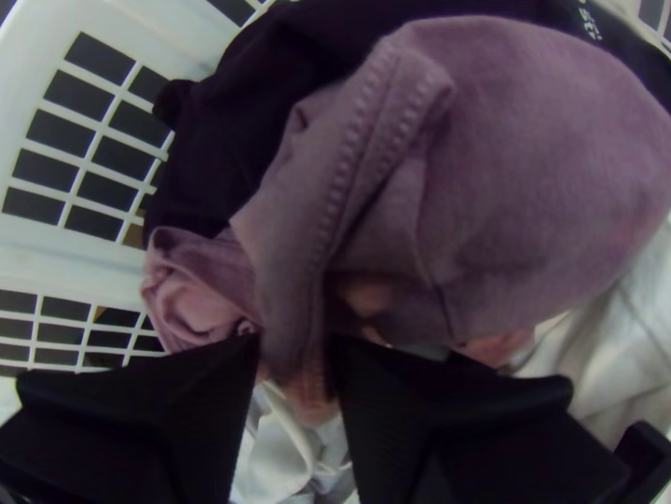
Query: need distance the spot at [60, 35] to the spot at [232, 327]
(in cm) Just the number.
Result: 16.1
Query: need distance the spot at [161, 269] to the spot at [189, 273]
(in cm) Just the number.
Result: 1.6
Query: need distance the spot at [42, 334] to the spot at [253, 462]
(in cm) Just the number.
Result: 15.8
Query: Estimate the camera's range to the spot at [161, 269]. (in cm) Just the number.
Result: 12.2
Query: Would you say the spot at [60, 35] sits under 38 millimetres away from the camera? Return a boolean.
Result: False
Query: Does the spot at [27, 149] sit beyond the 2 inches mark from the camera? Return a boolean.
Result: True
